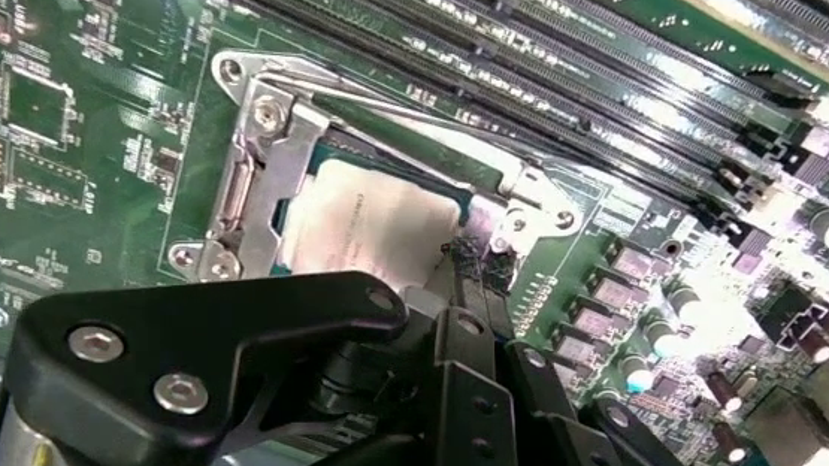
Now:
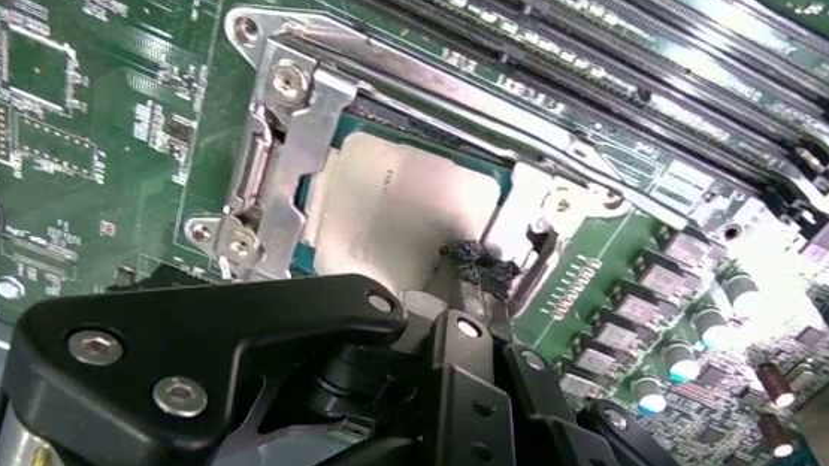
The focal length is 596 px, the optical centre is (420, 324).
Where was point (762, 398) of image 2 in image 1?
[714, 406]
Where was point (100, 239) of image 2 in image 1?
[87, 267]
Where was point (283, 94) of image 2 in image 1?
[263, 126]
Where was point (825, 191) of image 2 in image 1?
[746, 205]
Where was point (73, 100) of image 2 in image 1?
[68, 135]
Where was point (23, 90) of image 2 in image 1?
[21, 126]
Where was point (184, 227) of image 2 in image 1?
[168, 253]
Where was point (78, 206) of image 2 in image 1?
[67, 235]
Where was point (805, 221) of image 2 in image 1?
[732, 232]
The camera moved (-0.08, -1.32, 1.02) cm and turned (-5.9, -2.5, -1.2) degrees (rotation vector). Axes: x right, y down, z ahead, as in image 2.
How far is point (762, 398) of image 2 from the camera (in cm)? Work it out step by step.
Match in image 1: (714, 406)
Lens distortion: small
With the camera's turn undone = (714, 406) rotated by (5.9, 2.5, 1.2) degrees = (743, 352)
Parallax in y = 352 − 398 = -46 px
Pixels from centre = 352 − 324 = 28 px
Depth = (focal length × move down − pixels from centre × move ahead) / parallax = (596 × (-1.32) − 28 × 1.02) / (-46) = (-786.72 − 28.56) / (-46) = -815.28 / (-46) = 17.7 cm
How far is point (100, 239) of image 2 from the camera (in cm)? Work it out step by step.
Match in image 1: (87, 267)
Lens distortion: small
With the camera's turn undone = (87, 267) rotated by (5.9, 2.5, 1.2) degrees = (117, 200)
Parallax in y = 200 − 239 = -39 px
Pixels from centre = 200 − 324 = -124 px
Depth = (focal length × move down − pixels from centre × move ahead) / parallax = (596 × (-1.32) − (-124) × 1.02) / (-39) = (-786.72 − (-126.48)) / (-39) = -660.24 / (-39) = 16.9 cm
